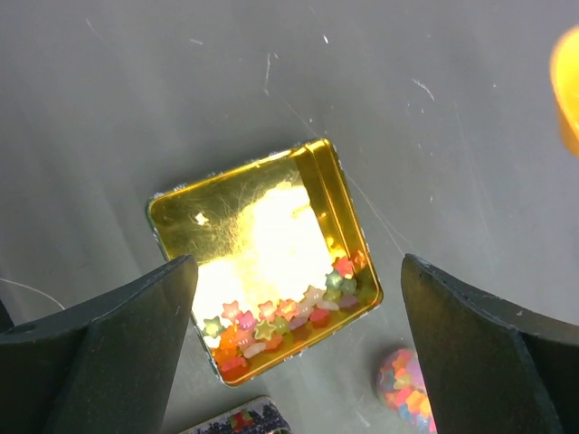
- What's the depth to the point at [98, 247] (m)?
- Roughly 0.299 m from the viewpoint.
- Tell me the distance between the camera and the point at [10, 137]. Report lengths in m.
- Depth: 0.276 m.
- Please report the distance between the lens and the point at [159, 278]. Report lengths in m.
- The camera is 0.112 m from the point at [159, 278].
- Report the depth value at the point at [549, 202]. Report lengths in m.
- I'd estimate 0.510 m.
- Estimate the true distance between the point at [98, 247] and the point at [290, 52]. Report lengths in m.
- Close to 0.261 m.
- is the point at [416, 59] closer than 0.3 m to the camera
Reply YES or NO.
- NO
